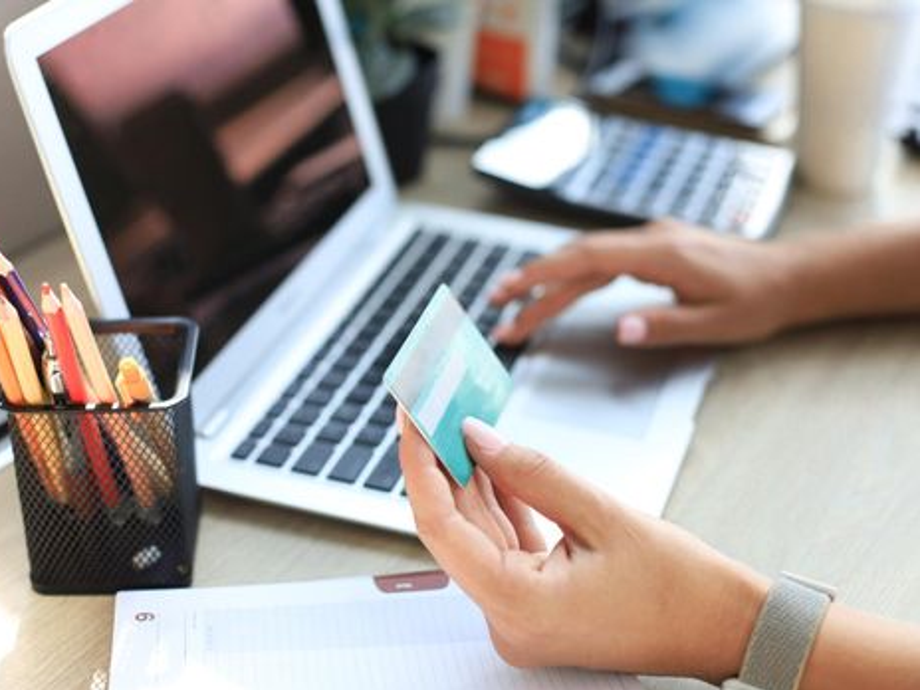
distance camera the teal credit card at (449, 379)
Answer in centimetres.
=> 84.5
Planning a pinch grasp on the black mesh pencil holder: how wide is it, in centimetres?
=> 8.3
how far between the yellow pencil at (16, 397) and the teal credit card at (449, 379)
Answer in centimetres.
=> 18.3
the black mesh pencil holder vs the laptop keyboard, which is further away
=> laptop keyboard
For this image, determine the depth of the calculator. Answer in centimetres.
=> 122.7
